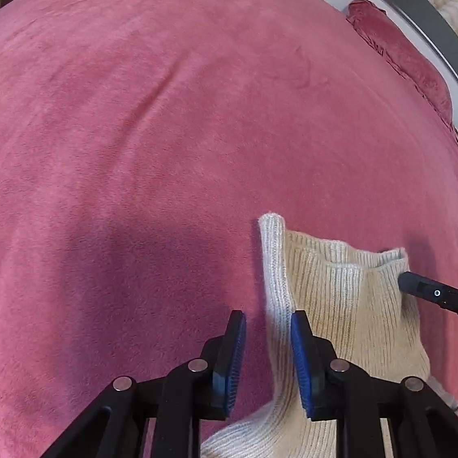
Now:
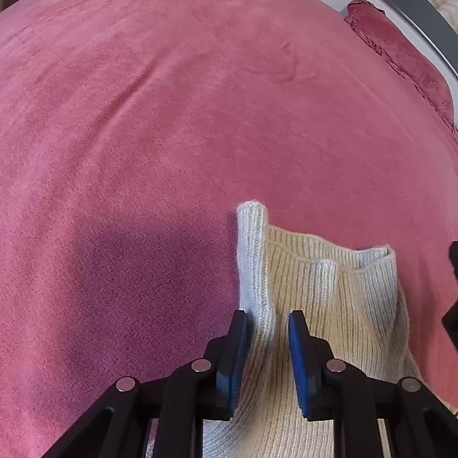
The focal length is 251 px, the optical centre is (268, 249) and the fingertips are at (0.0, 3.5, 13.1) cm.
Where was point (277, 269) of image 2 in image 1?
[309, 273]
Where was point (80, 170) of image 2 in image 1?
[112, 177]
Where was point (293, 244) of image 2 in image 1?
[321, 250]
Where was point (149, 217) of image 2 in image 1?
[188, 227]
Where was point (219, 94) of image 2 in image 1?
[244, 101]
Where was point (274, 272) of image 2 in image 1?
[306, 277]
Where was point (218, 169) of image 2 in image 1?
[250, 178]
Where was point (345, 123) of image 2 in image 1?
[356, 128]
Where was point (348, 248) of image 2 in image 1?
[367, 249]
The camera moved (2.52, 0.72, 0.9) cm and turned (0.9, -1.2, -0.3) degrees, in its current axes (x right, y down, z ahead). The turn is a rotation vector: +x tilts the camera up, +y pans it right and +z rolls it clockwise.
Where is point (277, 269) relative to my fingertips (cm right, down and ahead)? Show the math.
Same point in image 1: (309, 273)
Lens distortion: small
Corrected for the turn = (309, 273) rotated by (-0.9, 1.2, 0.3) degrees = (314, 277)
Parallax in x = 314 - 277 = 37 px
Pixels from centre = 314 - 268 = 46 px
Depth = (focal length * move right - pixels from centre * move ahead) / parallax = (251 * 2.52 - 46 * 0.9) / 37 = (632.52 - 41.4) / 37 = 591.12 / 37 = 16.0 cm
Right of the camera = (x - centre x) * depth / focal length = (277 - 268) * 16.0 / 251 = 0.6 cm
Down from the camera = (y - centre y) * depth / focal length = (269 - 249) * 16.0 / 251 = 1.3 cm
Offset = (right, down, depth) - fingertips = (0.6, 1.3, 16.0) - (0.0, 3.5, 13.1) = (0.6, -2.2, 2.9) cm
Is that point where the fingertips would close? no
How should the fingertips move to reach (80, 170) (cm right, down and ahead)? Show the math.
Same point in image 1: (112, 177)
Lens distortion: too large to triangulate
Estimated depth ≈ 11.4 cm
Right of the camera ≈ -11.3 cm
Down from the camera ≈ -4.8 cm
Offset = (right, down, depth) - fingertips = (-11.3, -4.8, 11.4) - (0.0, 3.5, 13.1) = (-11.3, -8.3, -1.7) cm
Is that point where the fingertips would close? no
